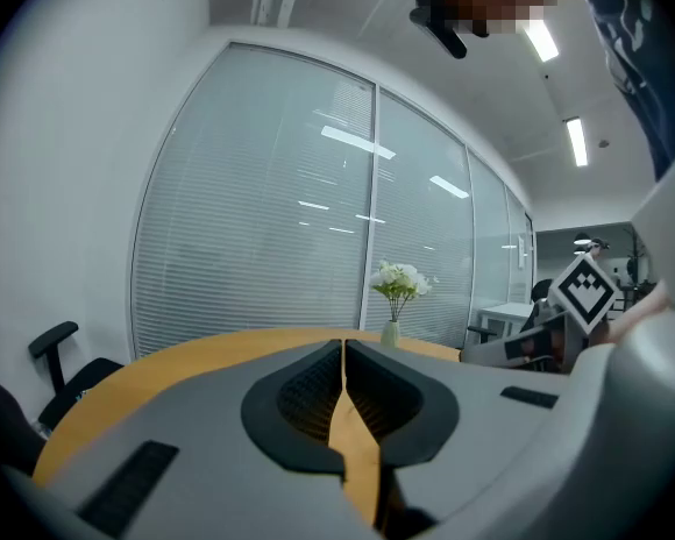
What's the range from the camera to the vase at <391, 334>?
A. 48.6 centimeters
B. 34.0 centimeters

A

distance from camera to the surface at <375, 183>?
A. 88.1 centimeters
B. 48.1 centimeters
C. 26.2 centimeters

A

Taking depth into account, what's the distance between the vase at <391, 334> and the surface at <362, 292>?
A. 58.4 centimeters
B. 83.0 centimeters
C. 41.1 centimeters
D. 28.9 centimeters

C

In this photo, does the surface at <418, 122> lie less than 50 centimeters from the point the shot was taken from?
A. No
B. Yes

A

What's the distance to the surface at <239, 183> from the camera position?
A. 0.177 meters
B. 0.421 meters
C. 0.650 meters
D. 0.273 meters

C

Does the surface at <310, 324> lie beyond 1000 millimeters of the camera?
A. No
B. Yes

A

